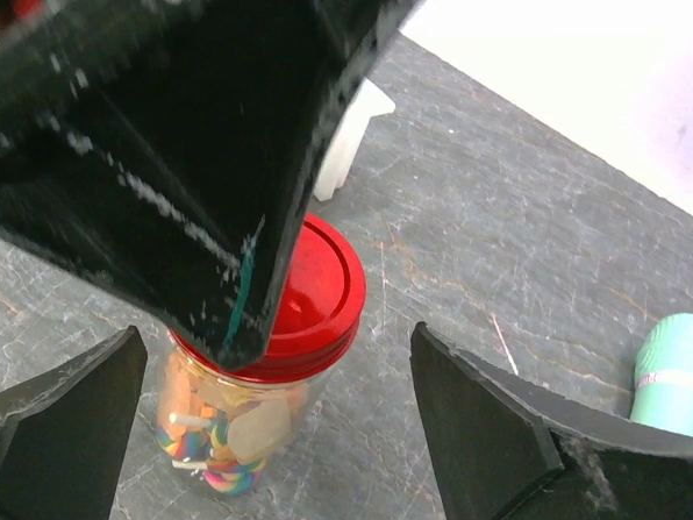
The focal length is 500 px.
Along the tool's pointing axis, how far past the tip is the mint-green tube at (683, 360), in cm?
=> Approx. 6.7 cm.
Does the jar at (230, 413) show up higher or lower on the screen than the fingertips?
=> In the picture, the jar at (230, 413) appears lower than the fingertips.
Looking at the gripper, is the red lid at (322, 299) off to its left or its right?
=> Right.
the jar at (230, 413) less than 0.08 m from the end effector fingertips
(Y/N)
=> Y
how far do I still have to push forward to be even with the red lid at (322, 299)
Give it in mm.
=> Something like 10 mm.
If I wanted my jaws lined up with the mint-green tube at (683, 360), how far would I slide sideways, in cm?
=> It's 23.7 cm right.
